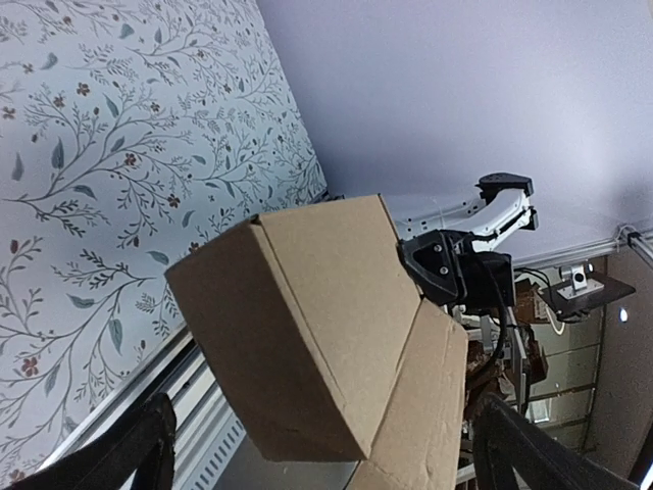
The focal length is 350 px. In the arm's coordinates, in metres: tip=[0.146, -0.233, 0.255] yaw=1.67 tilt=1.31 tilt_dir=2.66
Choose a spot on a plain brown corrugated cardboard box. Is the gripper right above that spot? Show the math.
Plain brown corrugated cardboard box: pixel (337, 366)
Going straight down, the gripper lands at: (30, 374)
Error right in the image ≈ 0.014 m
Error up in the image ≈ 0.019 m
Image right, in the arm's axes = (cos(yaw), sin(yaw)) = (cos(1.67), sin(1.67)) = (-0.099, 0.995)
Image up, in the arm's axes = (-sin(yaw), cos(yaw)) = (-0.995, -0.099)
Move = error right × image right + error up × image up = 0.014 × (-0.099, 0.995) + 0.019 × (-0.995, -0.099) = (-0.020, 0.012) m
Target = tip + move = (0.146, -0.233) + (-0.020, 0.012) = (0.126, -0.221) m
Distance to move = √((-0.020)² + 0.012²) = 0.023 m
Lined up (within 0.02 m)? 0.023 ≥ 0.02, so no
